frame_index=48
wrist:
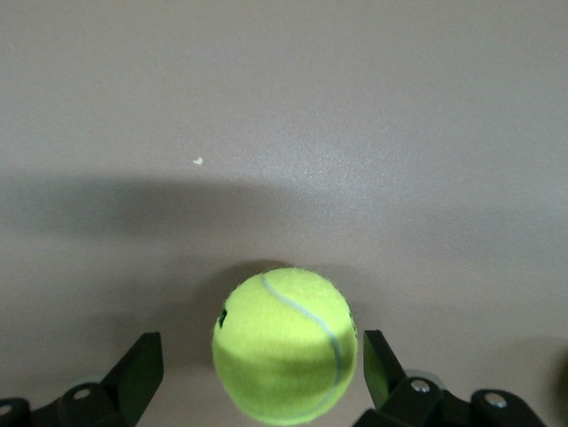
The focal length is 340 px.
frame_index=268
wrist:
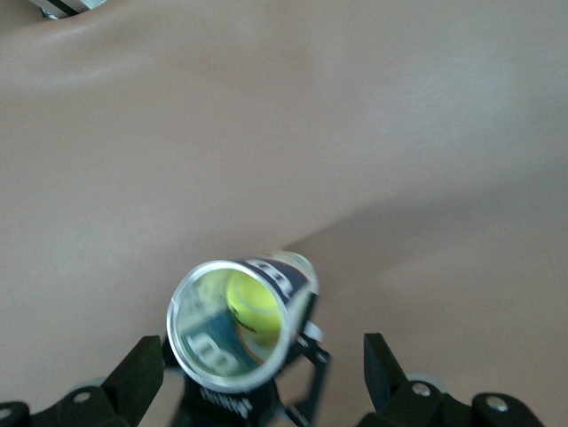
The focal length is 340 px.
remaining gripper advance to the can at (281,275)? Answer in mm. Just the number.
70
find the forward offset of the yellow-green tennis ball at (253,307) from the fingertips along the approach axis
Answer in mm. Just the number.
86
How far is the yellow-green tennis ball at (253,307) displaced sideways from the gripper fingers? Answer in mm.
left: 12
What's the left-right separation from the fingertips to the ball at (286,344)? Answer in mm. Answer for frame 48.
right: 11
